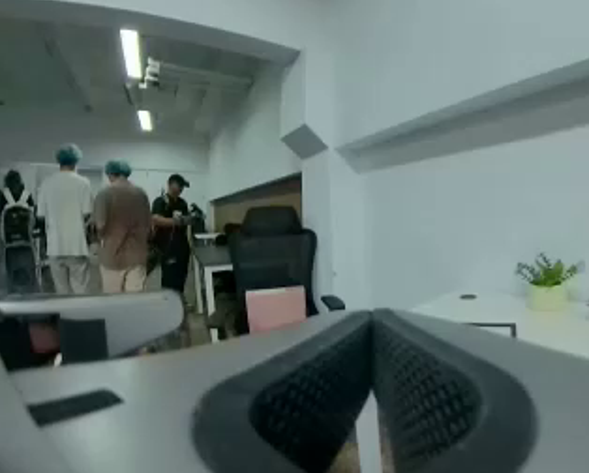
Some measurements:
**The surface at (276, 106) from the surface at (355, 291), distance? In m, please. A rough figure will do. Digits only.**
2.0

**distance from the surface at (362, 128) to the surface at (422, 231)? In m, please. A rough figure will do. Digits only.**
0.6

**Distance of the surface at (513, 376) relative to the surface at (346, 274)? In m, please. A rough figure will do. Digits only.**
1.6

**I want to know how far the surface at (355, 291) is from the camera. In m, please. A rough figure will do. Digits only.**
1.7

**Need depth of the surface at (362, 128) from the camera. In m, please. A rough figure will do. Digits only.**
1.3

